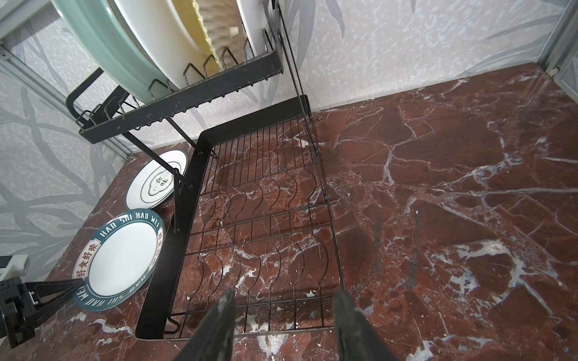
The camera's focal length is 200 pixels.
(1) How far would the fingers have to move in a straight line to touch the dish rack located at (x=251, y=239) (cm)?
Solution: 29.4 centimetres.
